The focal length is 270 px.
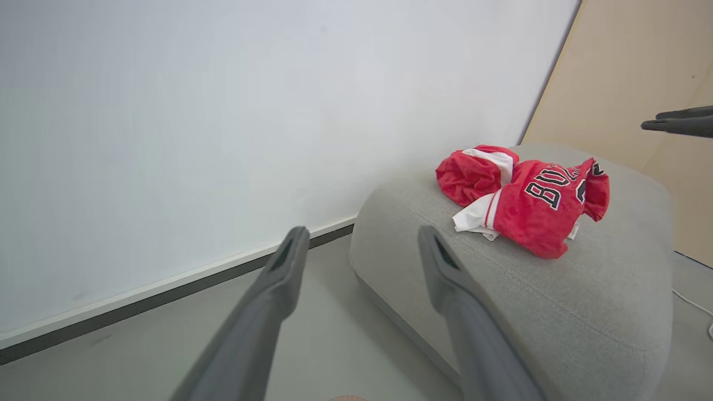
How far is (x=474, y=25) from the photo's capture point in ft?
2.763

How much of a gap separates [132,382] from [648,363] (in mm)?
832

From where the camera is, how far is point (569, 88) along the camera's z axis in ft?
4.040

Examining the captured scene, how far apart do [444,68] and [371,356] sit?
0.862m

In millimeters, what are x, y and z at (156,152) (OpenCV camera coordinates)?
(-364, -112, 479)

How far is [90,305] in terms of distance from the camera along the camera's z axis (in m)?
0.525

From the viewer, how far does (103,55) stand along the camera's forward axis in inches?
14.71

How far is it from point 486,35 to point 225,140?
921 mm

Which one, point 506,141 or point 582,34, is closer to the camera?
point 582,34

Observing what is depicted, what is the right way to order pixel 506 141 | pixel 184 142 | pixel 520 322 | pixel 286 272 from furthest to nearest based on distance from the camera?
pixel 506 141, pixel 184 142, pixel 520 322, pixel 286 272

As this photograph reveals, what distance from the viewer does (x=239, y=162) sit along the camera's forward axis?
1.939 ft

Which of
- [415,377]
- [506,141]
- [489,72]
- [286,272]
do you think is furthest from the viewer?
[506,141]

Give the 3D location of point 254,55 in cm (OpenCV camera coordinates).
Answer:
(-19.4, -30.1, 50.6)

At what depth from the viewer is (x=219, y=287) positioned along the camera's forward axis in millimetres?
702

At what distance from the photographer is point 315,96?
2.062 ft

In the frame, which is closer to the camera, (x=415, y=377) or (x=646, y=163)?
(x=415, y=377)

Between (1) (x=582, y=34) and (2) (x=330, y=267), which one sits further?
(1) (x=582, y=34)

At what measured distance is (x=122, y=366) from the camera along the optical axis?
50.9 cm

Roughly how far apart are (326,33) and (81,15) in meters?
0.405

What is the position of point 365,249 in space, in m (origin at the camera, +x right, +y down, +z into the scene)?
(0.019, 0.083, 0.626)

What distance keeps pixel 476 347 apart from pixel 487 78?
1231mm

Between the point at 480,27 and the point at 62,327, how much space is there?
4.423ft

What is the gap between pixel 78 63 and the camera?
359 millimetres
